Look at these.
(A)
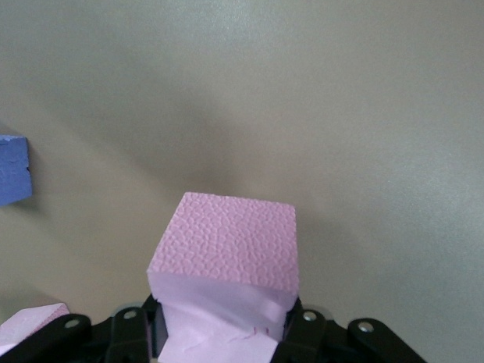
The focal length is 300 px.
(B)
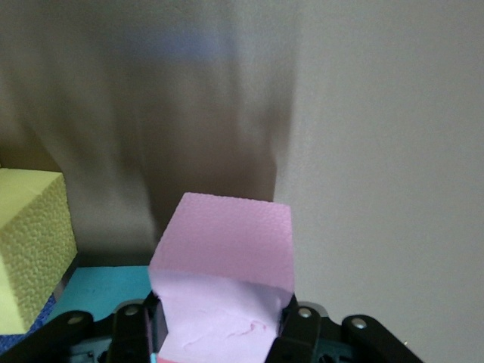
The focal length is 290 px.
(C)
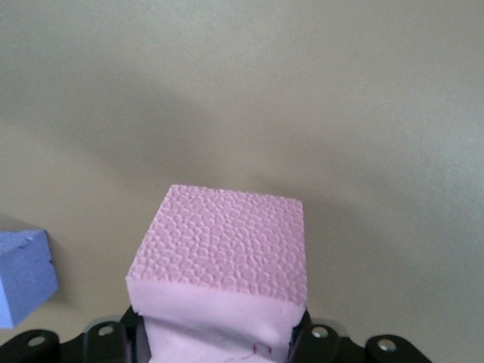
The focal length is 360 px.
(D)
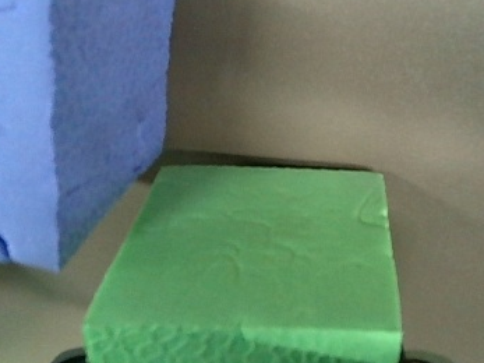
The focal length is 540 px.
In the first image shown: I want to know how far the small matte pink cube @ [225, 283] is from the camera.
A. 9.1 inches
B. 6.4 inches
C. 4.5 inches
C
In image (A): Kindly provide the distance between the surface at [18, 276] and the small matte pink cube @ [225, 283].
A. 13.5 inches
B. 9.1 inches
A
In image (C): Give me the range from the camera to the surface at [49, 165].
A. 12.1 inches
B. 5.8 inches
A
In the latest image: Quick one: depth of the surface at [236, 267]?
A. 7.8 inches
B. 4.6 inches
B
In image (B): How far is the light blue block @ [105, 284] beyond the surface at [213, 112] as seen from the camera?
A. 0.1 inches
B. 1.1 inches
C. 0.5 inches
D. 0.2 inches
B
